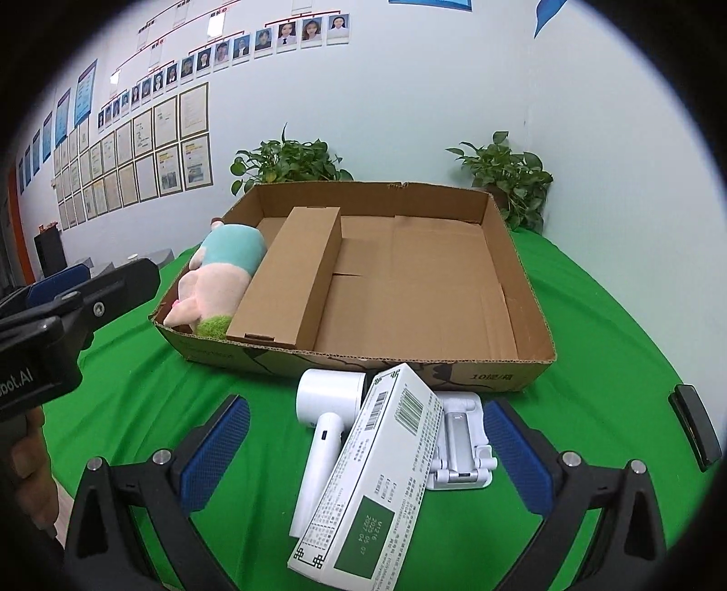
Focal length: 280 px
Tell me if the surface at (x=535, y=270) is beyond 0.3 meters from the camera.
Yes
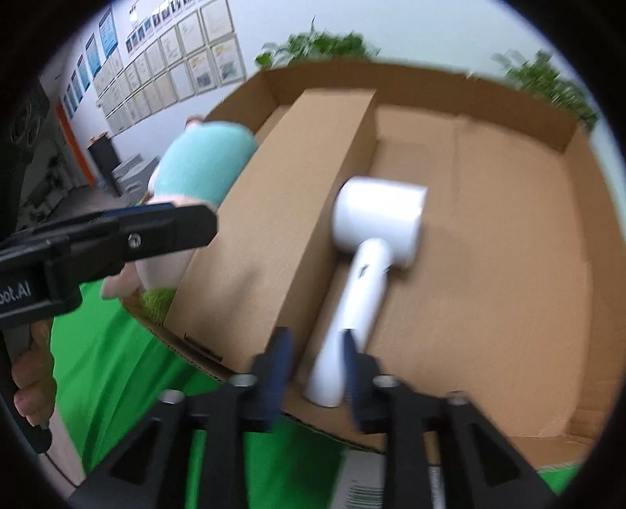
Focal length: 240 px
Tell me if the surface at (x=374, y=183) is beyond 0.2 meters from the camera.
No
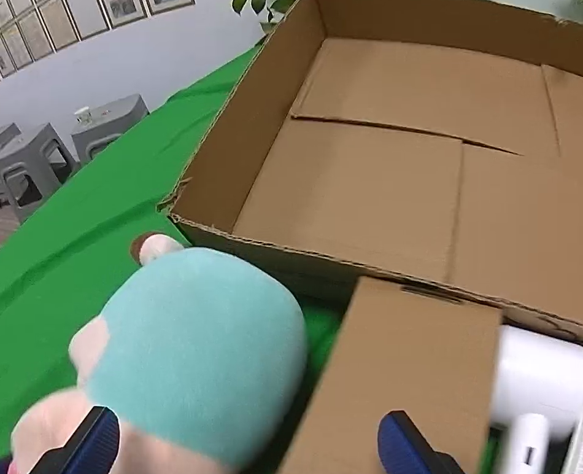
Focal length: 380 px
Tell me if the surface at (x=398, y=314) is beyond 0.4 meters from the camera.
No
